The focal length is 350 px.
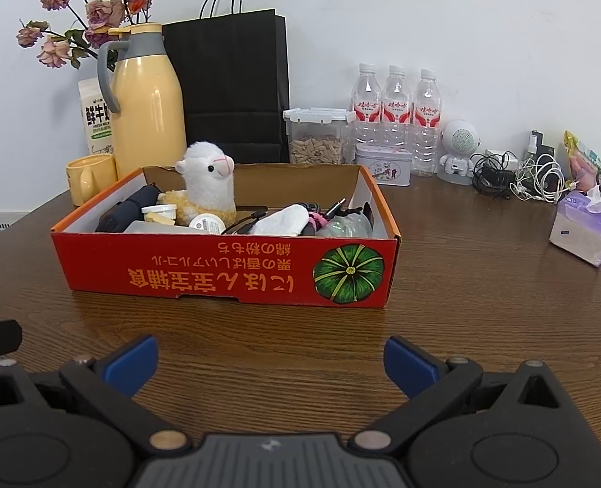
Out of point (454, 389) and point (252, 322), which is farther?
point (252, 322)

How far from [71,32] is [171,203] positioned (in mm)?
548

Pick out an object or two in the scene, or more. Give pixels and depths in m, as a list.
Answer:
- fluffy white alpaca [208,179]: 0.356 m
- grained wooden table [481,292]: 0.326 m

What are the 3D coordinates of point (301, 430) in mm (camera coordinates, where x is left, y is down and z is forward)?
(-2, 114, 193)

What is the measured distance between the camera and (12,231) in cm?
45.2

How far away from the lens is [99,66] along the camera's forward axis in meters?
0.432

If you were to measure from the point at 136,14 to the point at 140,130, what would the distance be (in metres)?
0.259

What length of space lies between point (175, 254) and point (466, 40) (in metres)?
0.713

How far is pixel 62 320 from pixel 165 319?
110mm

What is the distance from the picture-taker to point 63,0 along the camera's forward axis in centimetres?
46.5

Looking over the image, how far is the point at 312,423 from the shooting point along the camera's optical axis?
7.81 inches

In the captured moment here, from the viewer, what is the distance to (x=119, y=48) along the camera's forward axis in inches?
17.98

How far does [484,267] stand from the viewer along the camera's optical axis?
14.55 inches

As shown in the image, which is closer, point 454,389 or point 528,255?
point 454,389

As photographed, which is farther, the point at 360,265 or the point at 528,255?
the point at 528,255

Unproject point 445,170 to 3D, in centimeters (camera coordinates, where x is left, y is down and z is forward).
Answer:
(-31.0, -15.7, 68.6)

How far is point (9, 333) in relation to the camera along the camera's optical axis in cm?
13.6

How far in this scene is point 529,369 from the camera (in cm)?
7.6
